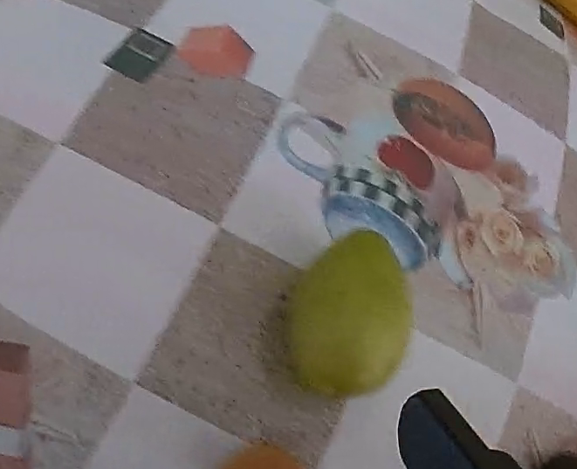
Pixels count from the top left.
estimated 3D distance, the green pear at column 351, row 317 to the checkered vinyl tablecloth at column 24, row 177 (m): 0.122
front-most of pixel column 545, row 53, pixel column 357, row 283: pixel column 357, row 283
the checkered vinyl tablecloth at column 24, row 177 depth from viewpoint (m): 0.173
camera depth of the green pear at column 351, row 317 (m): 0.152
